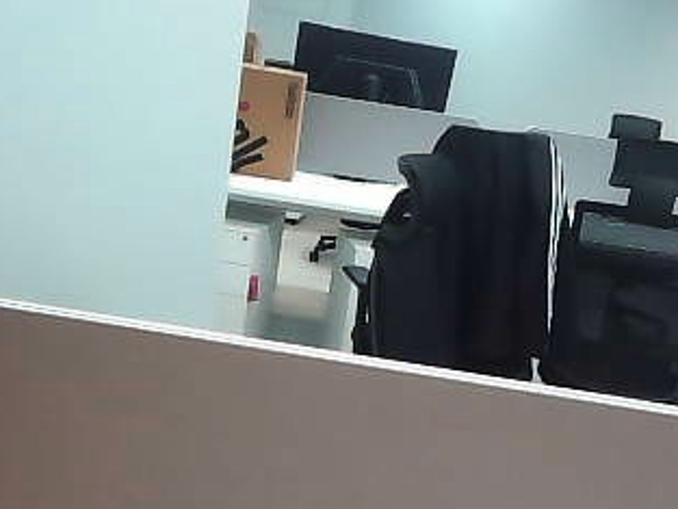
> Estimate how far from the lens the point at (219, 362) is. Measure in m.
0.734 m
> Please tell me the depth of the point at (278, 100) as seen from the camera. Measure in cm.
390.4 cm
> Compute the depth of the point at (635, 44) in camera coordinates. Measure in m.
5.528 m
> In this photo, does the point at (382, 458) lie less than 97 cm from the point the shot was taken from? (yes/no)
Yes
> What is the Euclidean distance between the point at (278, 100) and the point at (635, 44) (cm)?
254.3 cm
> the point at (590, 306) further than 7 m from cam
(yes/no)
No
